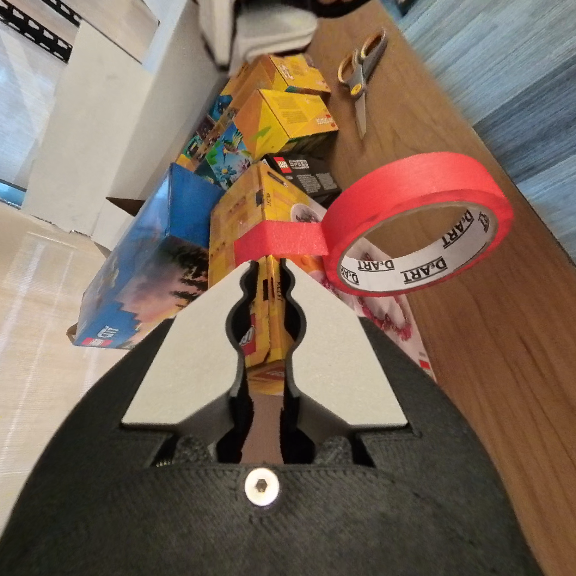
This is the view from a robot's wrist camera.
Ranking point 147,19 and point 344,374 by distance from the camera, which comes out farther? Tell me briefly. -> Farther: point 147,19
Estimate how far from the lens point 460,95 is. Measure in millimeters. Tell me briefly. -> Close to 1677 millimetres.
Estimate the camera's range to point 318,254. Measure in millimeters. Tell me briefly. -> Depth: 156 millimetres.
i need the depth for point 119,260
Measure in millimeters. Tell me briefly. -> About 263 millimetres from the camera.
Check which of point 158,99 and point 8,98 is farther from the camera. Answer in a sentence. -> That's point 8,98.
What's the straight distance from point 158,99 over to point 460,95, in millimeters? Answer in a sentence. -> My estimate is 1903 millimetres.
